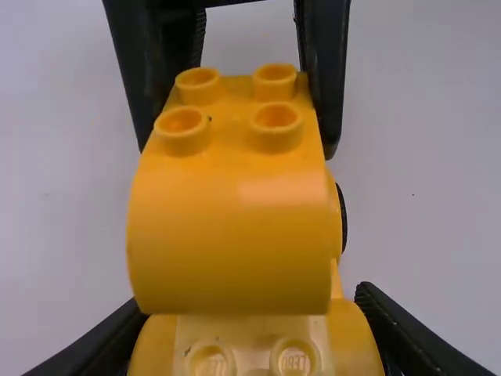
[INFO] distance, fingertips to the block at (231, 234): 2.1 in
